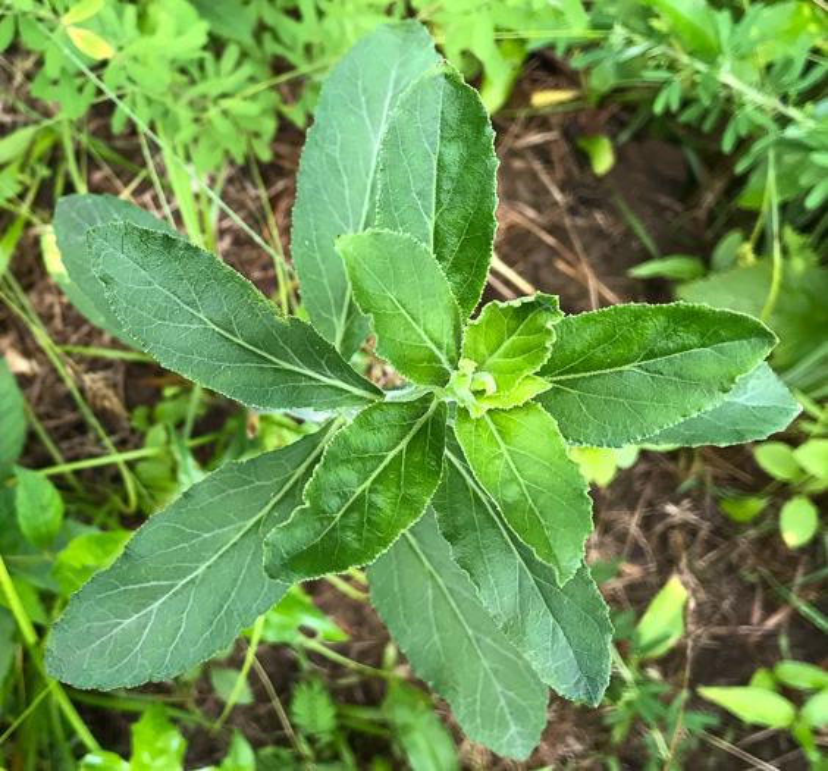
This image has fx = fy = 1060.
- Can you tell if the rosette of leaves is more than 20 cm away from the camera?
A) No
B) Yes
- B)
- Which sits in front relative to the camera, the point at column 438, row 156 or the point at column 332, row 198?
A) the point at column 332, row 198
B) the point at column 438, row 156
- B)
- Not the pixel distance, the real one: how far is the rosette of leaves at column 410, row 445 from the point at column 742, row 408?
A) 10.3 cm
B) 6.5 cm
- A)
- Depth to the point at column 742, row 408, please.
A) 20.4 cm
B) 47.1 cm
C) 31.0 cm
- C)
- What's the range from the camera to the point at column 454, row 363?
A) 15.5 cm
B) 27.2 cm
- B)
- Now find how far the point at column 332, row 198 is from the point at column 454, row 363.
A) 5.5 cm
B) 8.3 cm
- B)
